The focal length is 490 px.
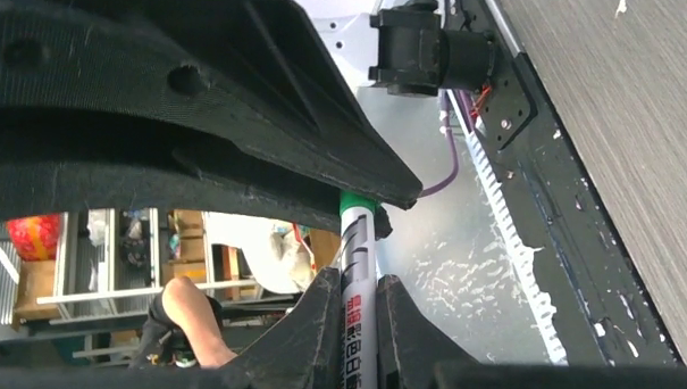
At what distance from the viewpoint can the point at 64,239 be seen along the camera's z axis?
3533mm

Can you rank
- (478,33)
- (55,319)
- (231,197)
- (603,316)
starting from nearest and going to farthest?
(231,197)
(603,316)
(478,33)
(55,319)

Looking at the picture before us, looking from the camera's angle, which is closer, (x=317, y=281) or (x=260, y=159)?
(x=317, y=281)

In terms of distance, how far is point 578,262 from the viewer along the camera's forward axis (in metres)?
0.427

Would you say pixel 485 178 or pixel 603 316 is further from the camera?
pixel 485 178

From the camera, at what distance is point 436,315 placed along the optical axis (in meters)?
0.667

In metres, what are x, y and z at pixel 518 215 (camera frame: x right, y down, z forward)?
(0.182, 0.022, 0.499)

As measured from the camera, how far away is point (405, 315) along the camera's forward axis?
98 mm

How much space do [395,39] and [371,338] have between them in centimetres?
39.8

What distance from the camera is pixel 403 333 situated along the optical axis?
0.291ft

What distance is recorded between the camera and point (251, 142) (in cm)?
13.5

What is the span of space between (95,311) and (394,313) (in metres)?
3.960

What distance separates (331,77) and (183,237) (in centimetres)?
402.8

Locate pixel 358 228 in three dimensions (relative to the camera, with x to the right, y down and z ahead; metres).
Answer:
(0.005, 0.010, 0.143)

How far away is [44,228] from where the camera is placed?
3425 millimetres

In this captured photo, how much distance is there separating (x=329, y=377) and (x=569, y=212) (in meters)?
0.406

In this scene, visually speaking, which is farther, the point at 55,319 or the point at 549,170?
the point at 55,319

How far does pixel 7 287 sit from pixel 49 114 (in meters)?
3.818

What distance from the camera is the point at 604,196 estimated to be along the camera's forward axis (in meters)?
0.400

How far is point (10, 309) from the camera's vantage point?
320.7 centimetres

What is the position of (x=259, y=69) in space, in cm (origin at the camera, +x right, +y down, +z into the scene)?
(-2.5, -3.7, 15.1)

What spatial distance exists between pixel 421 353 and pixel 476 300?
525mm

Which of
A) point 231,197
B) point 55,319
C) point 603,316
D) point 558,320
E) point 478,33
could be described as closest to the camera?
point 231,197
